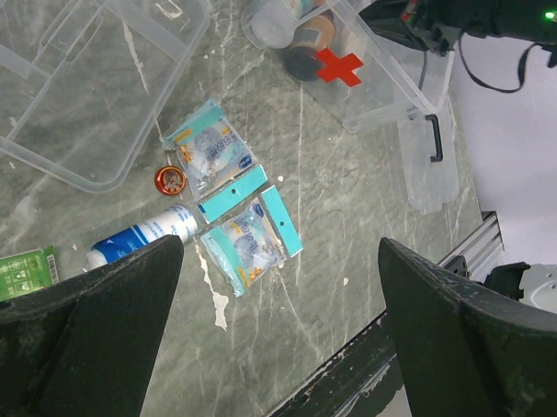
Suppose the lens faces north horizontally: is the green box near column 29, row 272 more to the east or west of the image centre? Answer in JSON. -> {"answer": "west"}
Where should a robot be, left or right of the green box near column 29, row 272, to push it away from the side edge of the picture it's nearest? Answer in JSON. -> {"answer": "left"}
With the camera's rightward direction counted as positive, is the sideways correction the gripper needs to line up with the white bottle near column 176, row 221 positive or negative? Answer in JSON. -> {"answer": "negative"}
